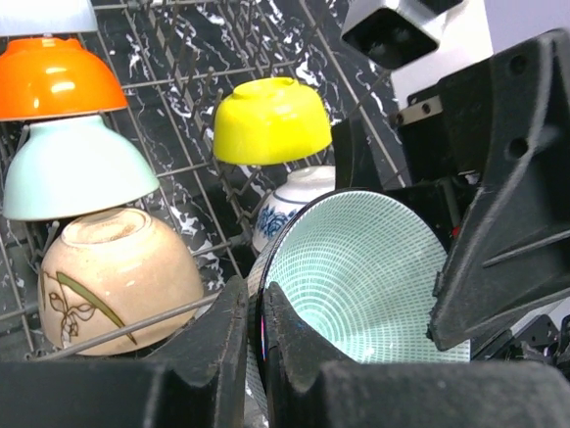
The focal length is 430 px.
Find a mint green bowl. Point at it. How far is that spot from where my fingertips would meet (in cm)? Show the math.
Where the fingertips would meet: at (254, 289), depth ≈ 14.9 cm
Mint green bowl: at (80, 171), depth ≈ 29.5 cm
Ahead = object depth − fingertip depth = 29.5 − 14.9 = 14.6 cm
Right of the fingertips ≈ -12.4 cm
Down from the fingertips ≈ -6.5 cm
Total distance = √(ahead² + right² + down²) = √(14.6² + (-12.4)² + (-6.5)²) = 20.2 cm
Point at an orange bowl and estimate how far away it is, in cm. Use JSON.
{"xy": [51, 80], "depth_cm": 31.8}
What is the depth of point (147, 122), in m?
0.477
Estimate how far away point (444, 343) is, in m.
0.157
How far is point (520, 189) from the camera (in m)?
0.169
